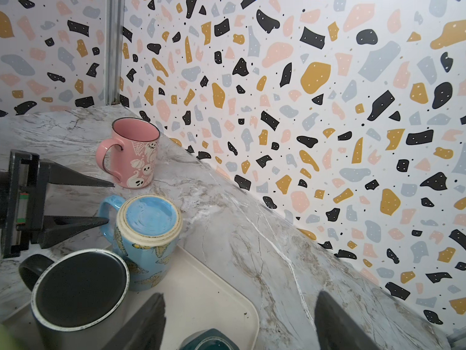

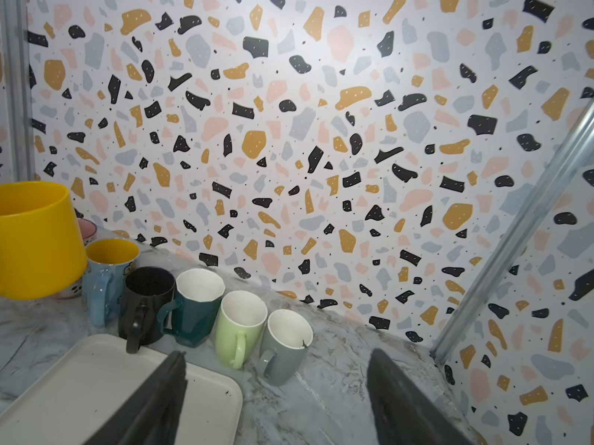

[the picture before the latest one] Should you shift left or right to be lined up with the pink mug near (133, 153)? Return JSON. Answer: {"estimate": "left"}
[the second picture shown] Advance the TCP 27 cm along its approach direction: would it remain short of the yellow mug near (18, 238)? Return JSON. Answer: {"estimate": false}
